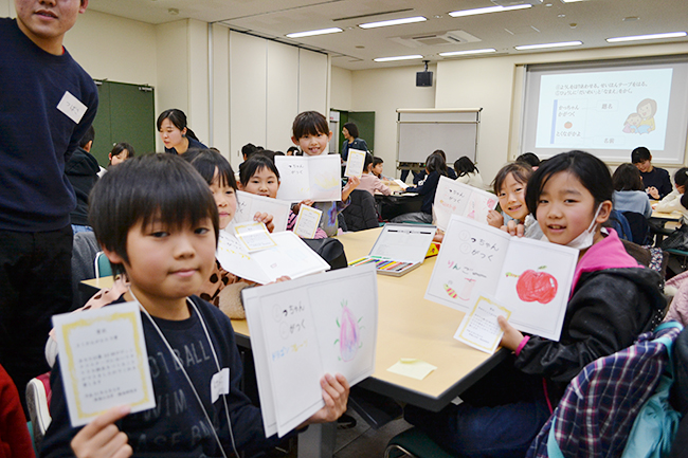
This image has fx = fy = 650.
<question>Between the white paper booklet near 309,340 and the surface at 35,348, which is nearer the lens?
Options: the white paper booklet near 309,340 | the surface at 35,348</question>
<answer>the white paper booklet near 309,340</answer>
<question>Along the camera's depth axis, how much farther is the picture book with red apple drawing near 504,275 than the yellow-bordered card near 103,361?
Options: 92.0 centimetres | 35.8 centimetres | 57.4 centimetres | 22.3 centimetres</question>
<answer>57.4 centimetres</answer>
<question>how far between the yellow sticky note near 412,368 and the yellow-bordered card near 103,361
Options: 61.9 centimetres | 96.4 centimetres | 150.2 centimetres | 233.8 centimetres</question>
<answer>61.9 centimetres</answer>
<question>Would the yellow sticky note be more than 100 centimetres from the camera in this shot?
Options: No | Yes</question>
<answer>Yes</answer>
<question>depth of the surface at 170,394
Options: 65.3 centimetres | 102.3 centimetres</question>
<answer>102.3 centimetres</answer>
